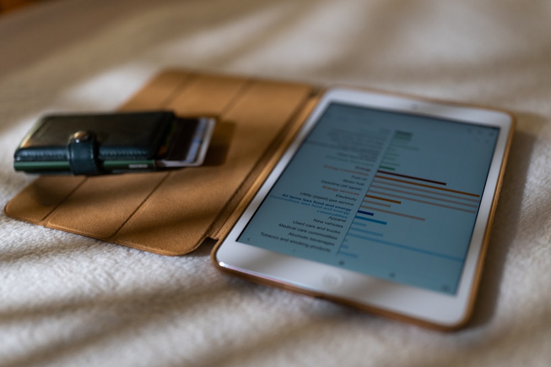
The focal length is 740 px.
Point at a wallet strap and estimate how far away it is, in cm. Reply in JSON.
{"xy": [83, 153], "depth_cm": 42.8}
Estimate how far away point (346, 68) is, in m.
0.548
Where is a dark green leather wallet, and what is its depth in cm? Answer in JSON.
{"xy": [113, 143], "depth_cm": 43.1}
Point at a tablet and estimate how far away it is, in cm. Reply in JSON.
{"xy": [378, 207], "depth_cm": 39.6}
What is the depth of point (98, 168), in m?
0.433
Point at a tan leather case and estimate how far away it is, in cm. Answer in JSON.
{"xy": [185, 189], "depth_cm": 42.6}
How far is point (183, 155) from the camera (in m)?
0.441
